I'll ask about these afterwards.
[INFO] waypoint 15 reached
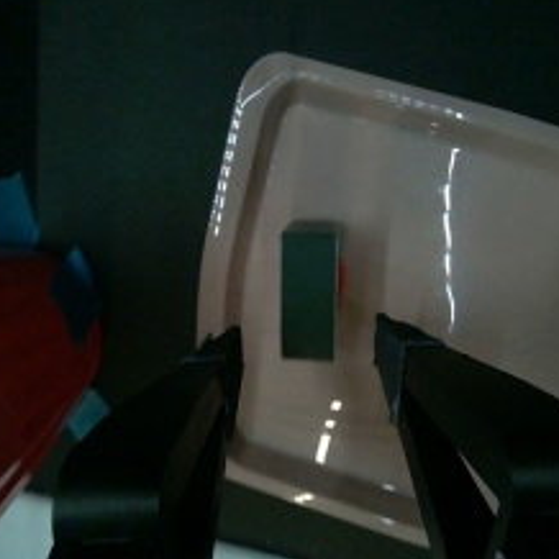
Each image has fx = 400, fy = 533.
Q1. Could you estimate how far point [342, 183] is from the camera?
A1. About 19.6cm.

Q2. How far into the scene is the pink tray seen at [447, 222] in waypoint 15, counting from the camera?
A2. About 19.2cm.

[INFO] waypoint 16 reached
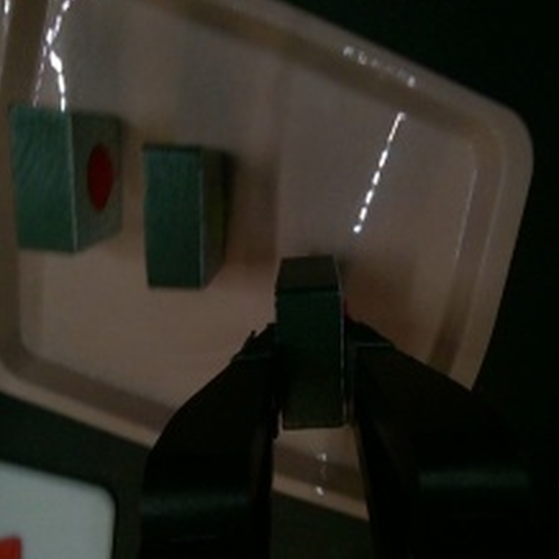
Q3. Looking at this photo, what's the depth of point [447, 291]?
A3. About 17.7cm.

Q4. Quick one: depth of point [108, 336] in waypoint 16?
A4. About 19.4cm.

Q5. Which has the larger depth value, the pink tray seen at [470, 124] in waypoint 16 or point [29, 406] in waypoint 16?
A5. Point [29, 406] in waypoint 16.

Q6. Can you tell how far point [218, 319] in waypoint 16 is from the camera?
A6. About 18.7cm.

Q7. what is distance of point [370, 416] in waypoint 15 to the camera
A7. About 20.9cm.

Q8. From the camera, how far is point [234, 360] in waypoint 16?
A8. About 11.1cm.

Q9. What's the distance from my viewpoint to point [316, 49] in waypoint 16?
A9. About 15.7cm.

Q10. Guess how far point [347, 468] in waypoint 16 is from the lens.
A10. About 19.6cm.

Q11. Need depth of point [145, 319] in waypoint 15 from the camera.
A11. About 21.7cm.

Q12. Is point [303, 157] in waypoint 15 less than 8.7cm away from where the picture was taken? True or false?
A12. False.

